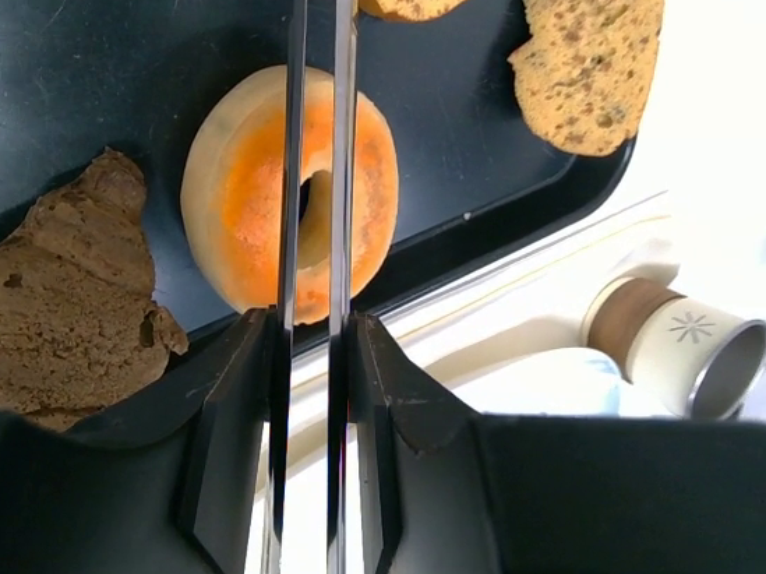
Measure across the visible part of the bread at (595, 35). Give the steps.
Actual size ≈ 5.8 cm
Edges: (530, 24), (657, 46)
Size in pixels = √((657 − 530)² + (46 − 24)²) = 129 px
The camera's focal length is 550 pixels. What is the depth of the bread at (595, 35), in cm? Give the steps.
Depth = focal length × actual size ÷ size in pixels = 550 × 5.8 ÷ 129 = 24.7 cm
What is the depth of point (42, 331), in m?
0.157
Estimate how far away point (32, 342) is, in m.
0.155
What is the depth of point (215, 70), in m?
0.197
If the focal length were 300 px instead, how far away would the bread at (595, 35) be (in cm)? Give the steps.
Depth = focal length × actual size ÷ size in pixels = 300 × 5.8 ÷ 129 = 13.5 cm
